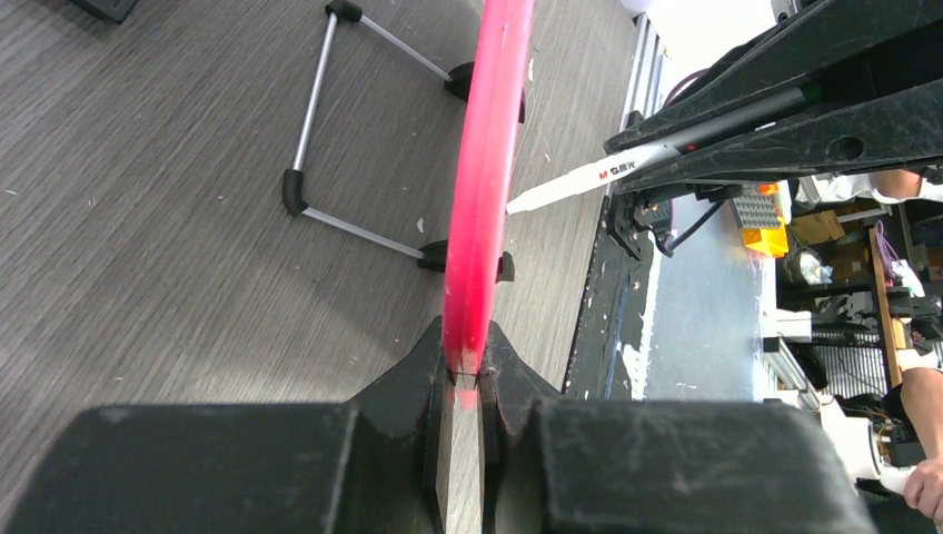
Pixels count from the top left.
How far to the side of the end effector does the marker at <617, 166> lie? Answer in inches.
Answer:
For the marker at <617, 166>: 2.4 inches to the right.
Distance the end effector must still advance to draw level with the marker at <617, 166>? Answer in inches.
Answer:
2.8 inches more.
